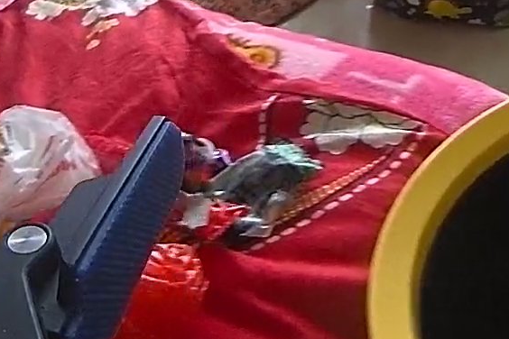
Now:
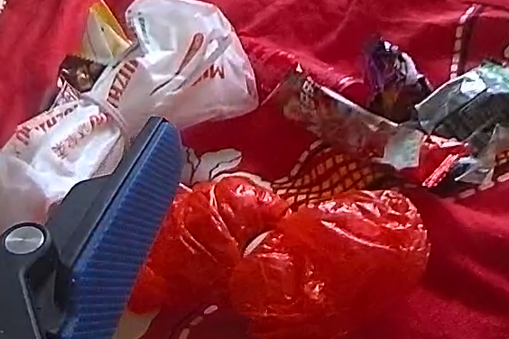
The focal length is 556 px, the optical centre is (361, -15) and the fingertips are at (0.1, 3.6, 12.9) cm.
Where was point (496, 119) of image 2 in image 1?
[279, 185]
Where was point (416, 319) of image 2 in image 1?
out of view
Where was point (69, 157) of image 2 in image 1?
out of view
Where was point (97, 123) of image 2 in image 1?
out of view
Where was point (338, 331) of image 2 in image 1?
out of view
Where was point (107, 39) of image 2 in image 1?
out of view
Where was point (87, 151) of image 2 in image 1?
out of view
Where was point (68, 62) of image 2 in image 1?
out of view
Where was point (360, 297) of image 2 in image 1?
[153, 320]
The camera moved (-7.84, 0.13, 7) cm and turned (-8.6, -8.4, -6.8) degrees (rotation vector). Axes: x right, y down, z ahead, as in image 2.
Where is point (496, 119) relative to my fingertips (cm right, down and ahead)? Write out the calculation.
In image 1: (279, 185)
Lens distortion: too large to triangulate
Estimated depth ≈ 25.8 cm
Right of the camera ≈ 6.6 cm
Down from the camera ≈ 6.5 cm
Offset = (right, down, depth) - fingertips = (6.6, 6.5, 25.8) - (0.1, 3.6, 12.9) = (6.5, 2.9, 12.9) cm
Between the fingers? no
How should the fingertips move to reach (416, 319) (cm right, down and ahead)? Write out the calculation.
In image 1: out of view, so can't triangulate
Estimated depth ≈ 19.3 cm
Right of the camera ≈ 2.2 cm
Down from the camera ≈ 13.5 cm
Offset = (right, down, depth) - fingertips = (2.2, 13.5, 19.3) - (0.1, 3.6, 12.9) = (2.1, 9.9, 6.4) cm
Between the fingers? no
